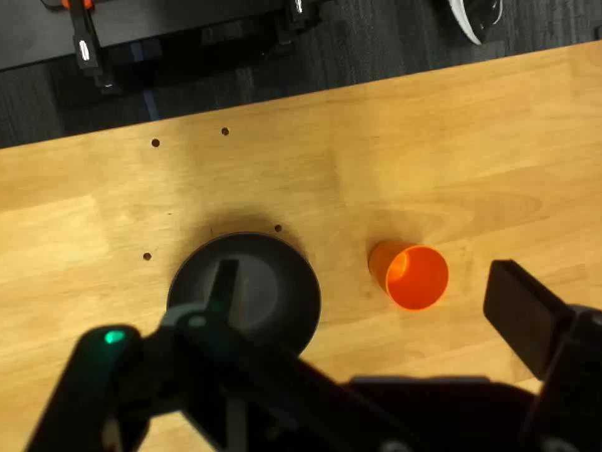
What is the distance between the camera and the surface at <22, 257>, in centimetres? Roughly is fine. Around 51cm.
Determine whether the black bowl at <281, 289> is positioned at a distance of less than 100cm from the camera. yes
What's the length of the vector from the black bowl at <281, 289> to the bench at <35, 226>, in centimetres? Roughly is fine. Straight line: 30cm.
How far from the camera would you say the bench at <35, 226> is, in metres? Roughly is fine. Approximately 0.51m.
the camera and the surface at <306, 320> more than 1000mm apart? no
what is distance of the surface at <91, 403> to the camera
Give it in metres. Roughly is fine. 0.08m.
